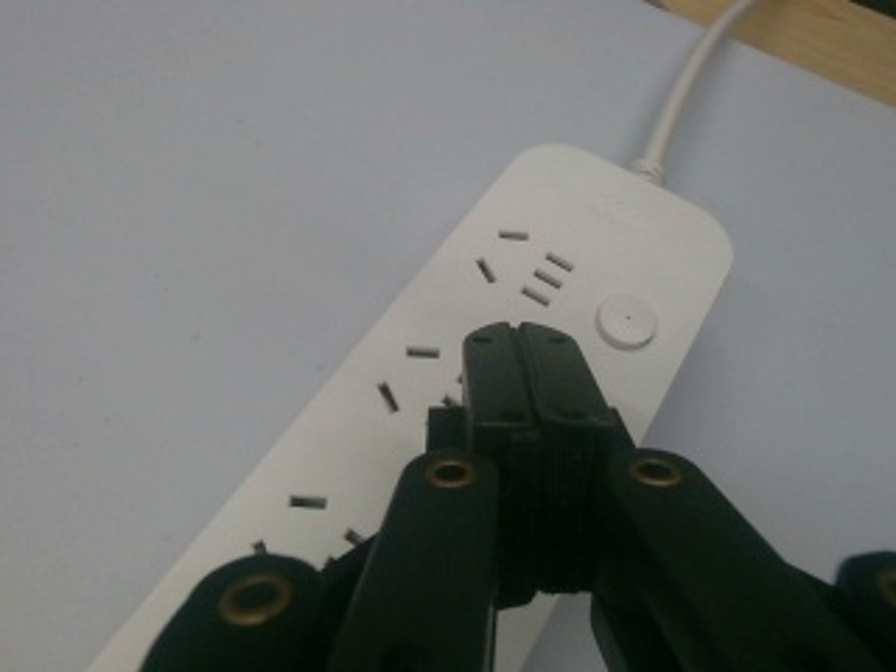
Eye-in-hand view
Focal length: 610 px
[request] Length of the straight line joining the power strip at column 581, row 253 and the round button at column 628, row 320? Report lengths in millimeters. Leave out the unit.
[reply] 23
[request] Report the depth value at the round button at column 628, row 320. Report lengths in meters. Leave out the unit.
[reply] 0.15
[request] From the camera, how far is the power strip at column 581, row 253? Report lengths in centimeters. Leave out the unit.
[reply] 16
